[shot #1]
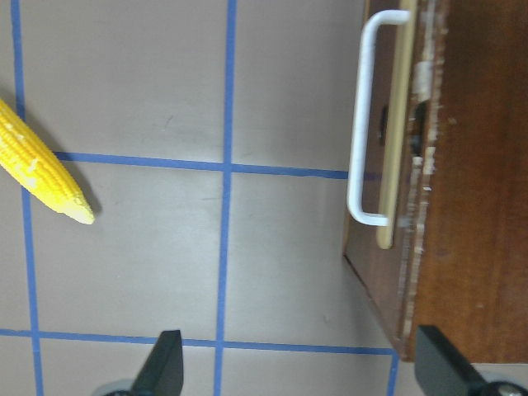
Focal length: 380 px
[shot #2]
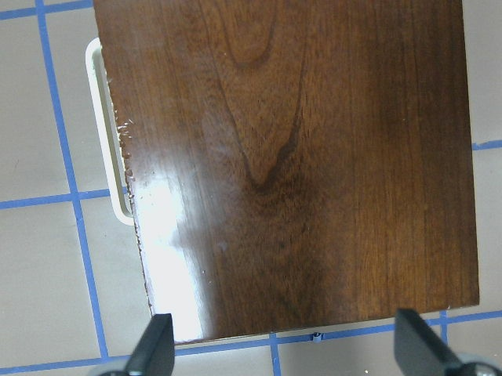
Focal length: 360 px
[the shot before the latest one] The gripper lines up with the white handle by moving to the right.
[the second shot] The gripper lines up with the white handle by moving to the left.
